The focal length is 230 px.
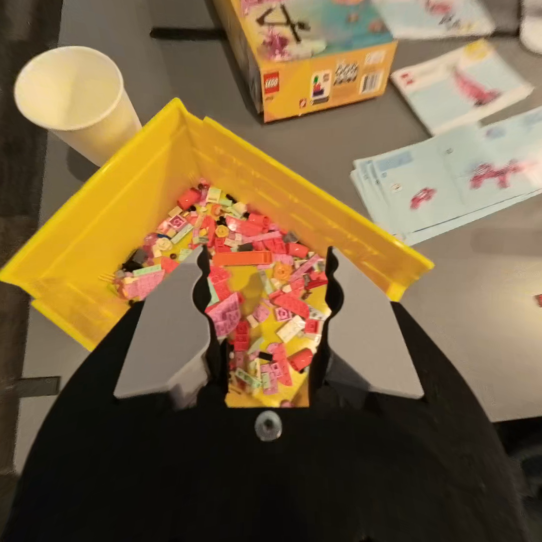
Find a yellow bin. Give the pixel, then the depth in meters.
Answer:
[96, 223], 0.214 meters

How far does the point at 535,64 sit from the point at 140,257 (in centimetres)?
69.9

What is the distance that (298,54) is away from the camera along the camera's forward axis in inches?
11.03

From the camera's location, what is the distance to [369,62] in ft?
0.998

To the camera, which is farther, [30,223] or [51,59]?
[30,223]

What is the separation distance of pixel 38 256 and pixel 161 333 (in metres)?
0.192

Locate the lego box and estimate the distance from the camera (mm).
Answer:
(319,58), 283 mm

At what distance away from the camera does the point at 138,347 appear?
0.072 metres

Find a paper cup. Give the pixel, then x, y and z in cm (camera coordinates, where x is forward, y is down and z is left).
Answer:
(73, 99), at (23.8, -17.9, 20.7)

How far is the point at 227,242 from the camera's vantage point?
280 millimetres

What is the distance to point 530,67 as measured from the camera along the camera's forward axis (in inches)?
15.06

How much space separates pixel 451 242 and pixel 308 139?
0.247m

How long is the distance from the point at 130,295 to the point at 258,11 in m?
0.390

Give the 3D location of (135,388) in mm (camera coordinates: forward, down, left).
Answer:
(61, 31, 36)

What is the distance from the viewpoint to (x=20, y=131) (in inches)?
42.34

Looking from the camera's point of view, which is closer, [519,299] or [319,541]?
[319,541]

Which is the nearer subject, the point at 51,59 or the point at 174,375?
the point at 174,375

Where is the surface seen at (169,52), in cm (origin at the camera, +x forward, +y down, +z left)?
(34.8, -33.5, 15.5)

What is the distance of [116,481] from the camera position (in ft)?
0.138

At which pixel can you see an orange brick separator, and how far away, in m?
(242, 258), 0.273 m

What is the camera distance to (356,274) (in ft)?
0.350
